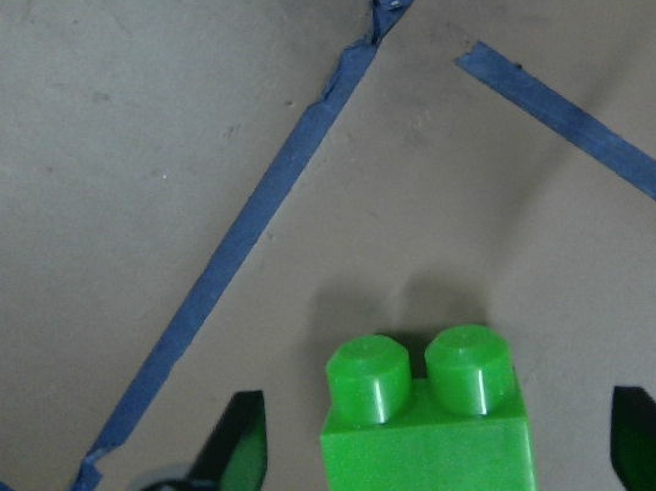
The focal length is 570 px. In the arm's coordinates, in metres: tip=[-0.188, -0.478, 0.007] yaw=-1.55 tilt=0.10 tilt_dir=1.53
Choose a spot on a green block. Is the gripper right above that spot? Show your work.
Green block: pixel (448, 430)
Going straight down, the gripper lands at: (435, 397)
Offset right in the image ≈ 0.004 m
Offset up in the image ≈ -0.006 m
Image right, in the arm's axes = (cos(yaw), sin(yaw)) = (cos(-1.55), sin(-1.55)) = (0.021, -1.000)
Image up, in the arm's axes = (-sin(yaw), cos(yaw)) = (1.000, 0.021)
Move = offset right * image right + offset up * image up = 0.004 * (0.021, -1.000) + (-0.006) * (1.000, 0.021) = (-0.006, -0.004) m
New position = tip + move = (-0.188, -0.478) + (-0.006, -0.004) = (-0.194, -0.482) m
Length of the move = sqrt((-0.006)^2 + (-0.004)^2) = 0.007 m
Lined up (within 0.02 m)? 0.007 < 0.02, so yes
